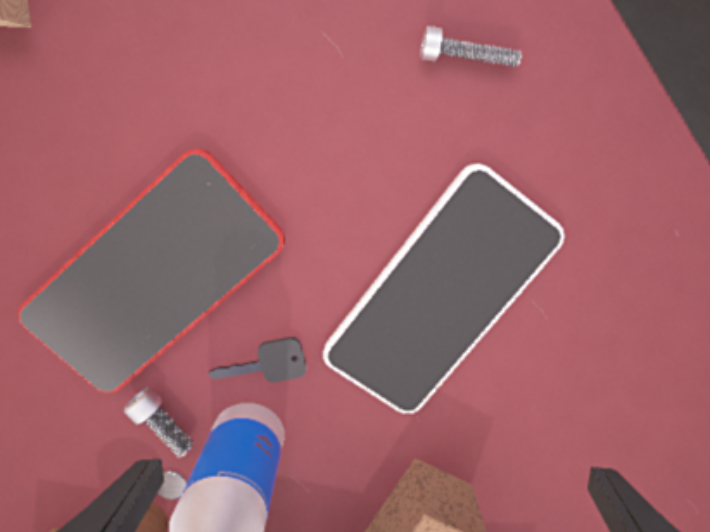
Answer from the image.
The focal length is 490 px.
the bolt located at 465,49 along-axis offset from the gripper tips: 18cm.
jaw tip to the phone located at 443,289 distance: 19cm.
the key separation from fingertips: 21cm.
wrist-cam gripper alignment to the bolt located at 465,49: Right by 4cm; up by 9cm.
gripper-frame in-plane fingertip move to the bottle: Left by 7cm; down by 11cm.
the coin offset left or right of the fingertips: Left by 13cm.
